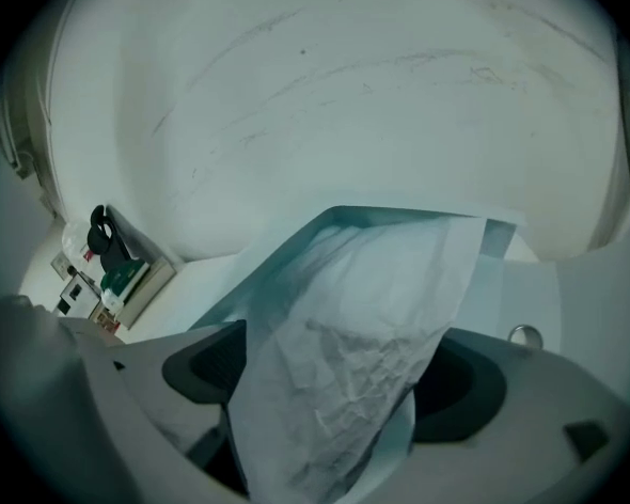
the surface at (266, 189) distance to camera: 10.1 inches
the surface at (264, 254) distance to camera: 6.0 inches
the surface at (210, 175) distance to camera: 10.0 inches
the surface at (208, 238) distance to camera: 14.6 inches
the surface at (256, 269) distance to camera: 5.7 inches
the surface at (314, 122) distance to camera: 7.0 inches
